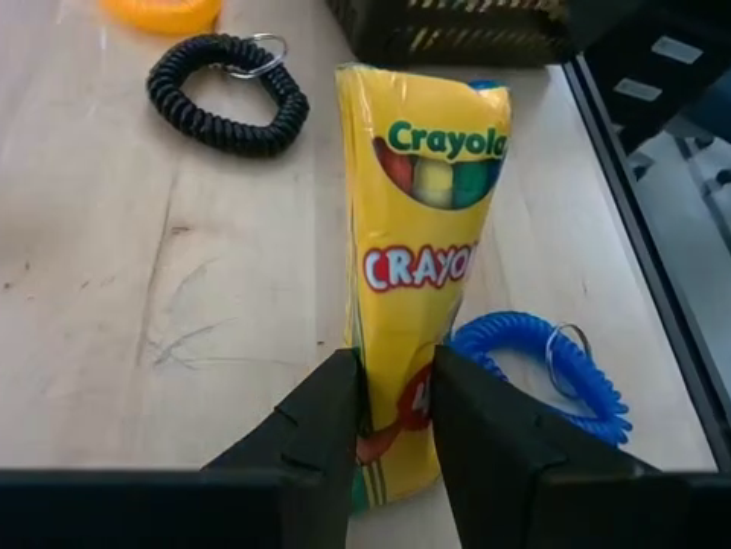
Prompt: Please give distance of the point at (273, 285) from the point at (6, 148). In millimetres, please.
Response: 80 mm

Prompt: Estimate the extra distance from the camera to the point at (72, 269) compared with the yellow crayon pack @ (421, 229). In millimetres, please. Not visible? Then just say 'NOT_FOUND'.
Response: 34 mm

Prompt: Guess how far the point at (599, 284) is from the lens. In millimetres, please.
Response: 190 mm

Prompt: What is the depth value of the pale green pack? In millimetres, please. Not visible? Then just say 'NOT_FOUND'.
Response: NOT_FOUND

